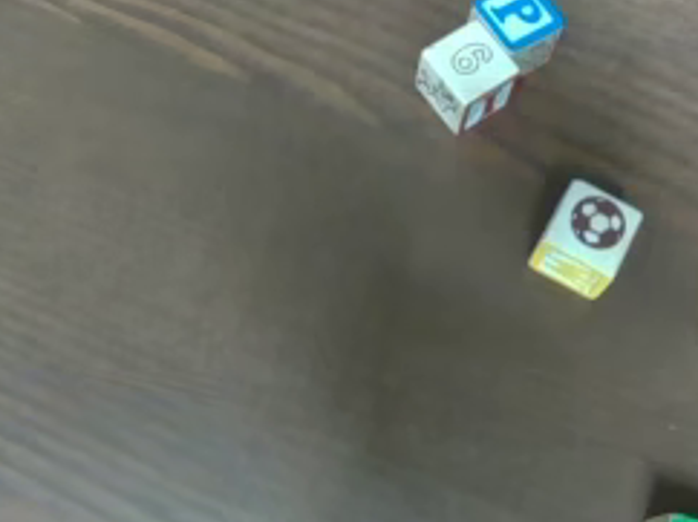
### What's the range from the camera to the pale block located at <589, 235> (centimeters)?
35.4

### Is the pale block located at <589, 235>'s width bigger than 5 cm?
no

